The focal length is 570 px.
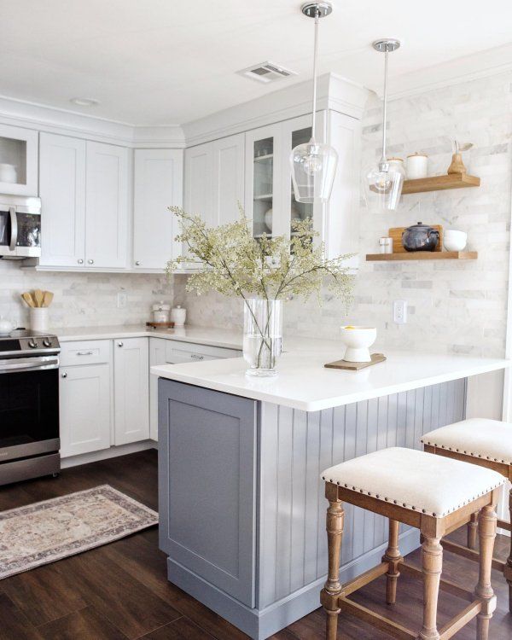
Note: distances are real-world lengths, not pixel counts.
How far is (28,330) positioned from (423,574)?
10.3 feet

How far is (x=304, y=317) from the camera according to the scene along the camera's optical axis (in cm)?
377

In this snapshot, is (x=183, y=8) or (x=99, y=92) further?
(x=99, y=92)

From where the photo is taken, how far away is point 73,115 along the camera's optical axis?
3.90 m

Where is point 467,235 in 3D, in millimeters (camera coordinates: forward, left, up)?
(2941, -1097, 441)

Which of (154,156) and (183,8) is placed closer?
(183,8)

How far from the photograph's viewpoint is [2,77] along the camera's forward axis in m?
3.26

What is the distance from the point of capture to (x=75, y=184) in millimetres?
3957

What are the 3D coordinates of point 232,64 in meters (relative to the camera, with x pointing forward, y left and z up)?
(2.99, 0.12, 1.35)

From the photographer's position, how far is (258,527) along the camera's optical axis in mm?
1932

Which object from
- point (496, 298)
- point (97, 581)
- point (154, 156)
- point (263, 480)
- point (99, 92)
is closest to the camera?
point (263, 480)

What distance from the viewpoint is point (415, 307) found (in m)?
3.18

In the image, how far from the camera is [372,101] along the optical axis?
3.36m

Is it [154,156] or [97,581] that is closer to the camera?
[97,581]

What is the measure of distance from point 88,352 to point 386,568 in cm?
240

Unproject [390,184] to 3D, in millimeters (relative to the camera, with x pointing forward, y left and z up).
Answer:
(2227, -529, 532)

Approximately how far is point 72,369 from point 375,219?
2.15 meters

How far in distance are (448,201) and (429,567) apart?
6.60ft

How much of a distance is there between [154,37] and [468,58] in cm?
156

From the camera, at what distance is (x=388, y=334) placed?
10.8 ft

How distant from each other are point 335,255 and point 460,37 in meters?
1.25

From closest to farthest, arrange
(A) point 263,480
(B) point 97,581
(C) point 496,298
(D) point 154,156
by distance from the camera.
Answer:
(A) point 263,480
(B) point 97,581
(C) point 496,298
(D) point 154,156

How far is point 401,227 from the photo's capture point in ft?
10.5
